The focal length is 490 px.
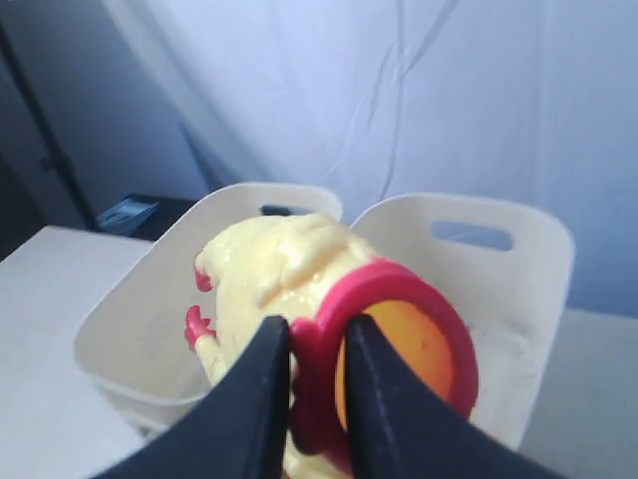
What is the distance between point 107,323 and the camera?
1.464ft

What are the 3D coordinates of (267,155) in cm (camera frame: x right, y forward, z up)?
(-7.8, 76.7, 9.9)

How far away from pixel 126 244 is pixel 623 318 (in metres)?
0.677

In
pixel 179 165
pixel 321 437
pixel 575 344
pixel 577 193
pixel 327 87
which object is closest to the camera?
pixel 321 437

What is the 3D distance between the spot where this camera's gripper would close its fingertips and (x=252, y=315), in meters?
0.036

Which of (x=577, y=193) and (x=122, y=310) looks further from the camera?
(x=577, y=193)

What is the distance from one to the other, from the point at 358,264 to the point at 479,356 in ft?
1.292

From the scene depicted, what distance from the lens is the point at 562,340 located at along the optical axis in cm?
46.2

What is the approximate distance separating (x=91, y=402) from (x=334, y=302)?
0.541 meters

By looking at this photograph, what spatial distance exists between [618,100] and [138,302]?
0.496 metres

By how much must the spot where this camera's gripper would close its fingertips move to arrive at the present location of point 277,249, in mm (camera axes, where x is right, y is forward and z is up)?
(-11, 19, 23)

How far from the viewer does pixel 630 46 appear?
43.3 cm

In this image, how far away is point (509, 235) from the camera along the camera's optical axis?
448mm

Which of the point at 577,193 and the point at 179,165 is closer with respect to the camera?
the point at 577,193

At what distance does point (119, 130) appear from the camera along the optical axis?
3.499 ft

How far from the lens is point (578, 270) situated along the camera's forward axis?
616 millimetres

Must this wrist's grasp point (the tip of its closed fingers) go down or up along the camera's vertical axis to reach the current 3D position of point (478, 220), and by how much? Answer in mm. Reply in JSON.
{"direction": "up", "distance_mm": 30}

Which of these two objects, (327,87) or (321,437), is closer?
(321,437)

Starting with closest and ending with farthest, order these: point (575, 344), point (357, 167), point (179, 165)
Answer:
1. point (575, 344)
2. point (357, 167)
3. point (179, 165)

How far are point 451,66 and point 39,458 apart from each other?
58.9cm

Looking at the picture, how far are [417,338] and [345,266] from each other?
2.5 cm

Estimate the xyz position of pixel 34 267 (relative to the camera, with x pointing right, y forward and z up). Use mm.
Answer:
(-460, 806, -80)

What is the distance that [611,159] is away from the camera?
50.8cm

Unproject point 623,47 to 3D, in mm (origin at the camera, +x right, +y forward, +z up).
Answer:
(270, 436, 151)

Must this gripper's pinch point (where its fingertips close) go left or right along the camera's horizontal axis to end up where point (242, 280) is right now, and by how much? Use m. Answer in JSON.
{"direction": "left", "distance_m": 0.024}

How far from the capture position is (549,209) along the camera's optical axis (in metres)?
0.581

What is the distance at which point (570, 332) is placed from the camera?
0.466 m
